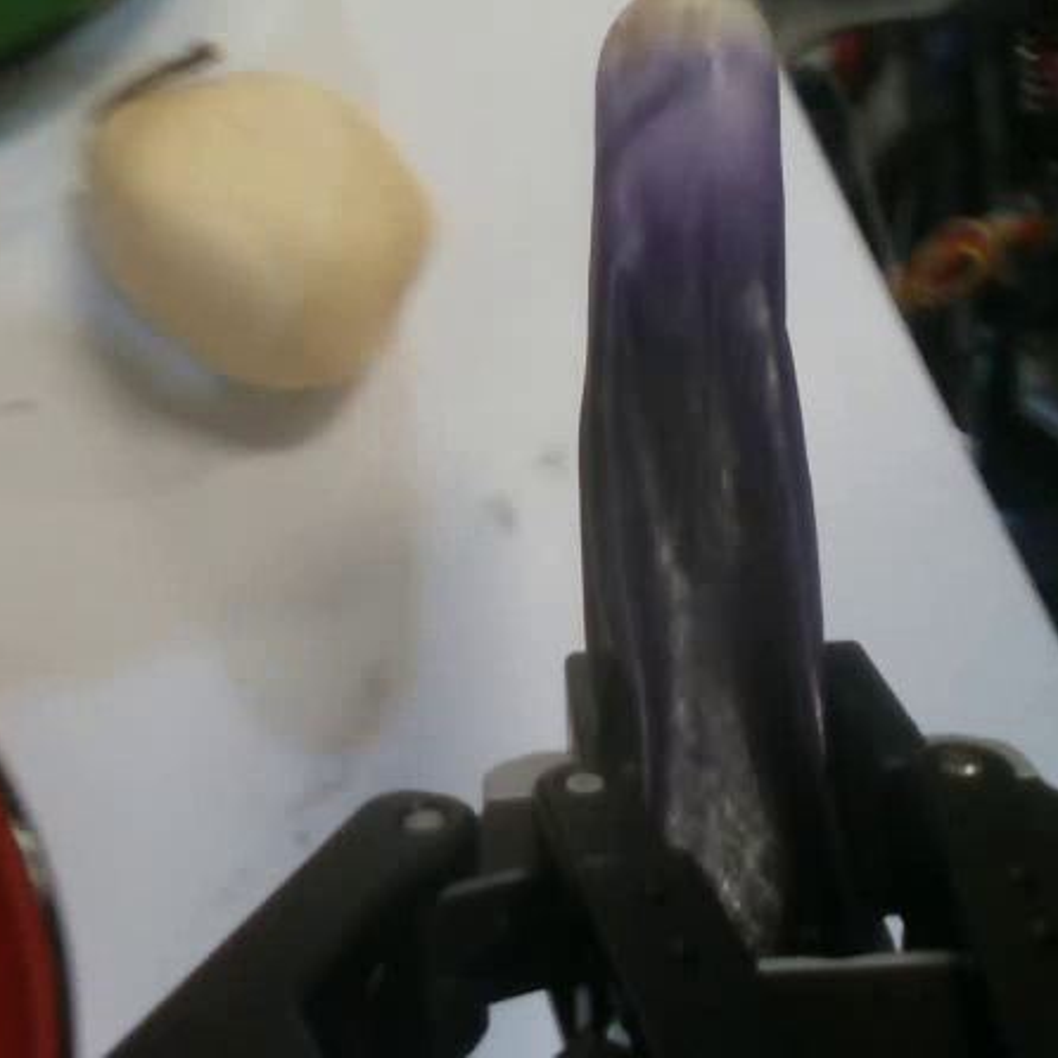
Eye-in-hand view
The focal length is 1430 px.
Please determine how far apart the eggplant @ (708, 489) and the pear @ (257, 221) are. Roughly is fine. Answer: Around 20 centimetres
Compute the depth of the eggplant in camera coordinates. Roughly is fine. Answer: Around 17 centimetres
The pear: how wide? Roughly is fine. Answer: Around 9 centimetres
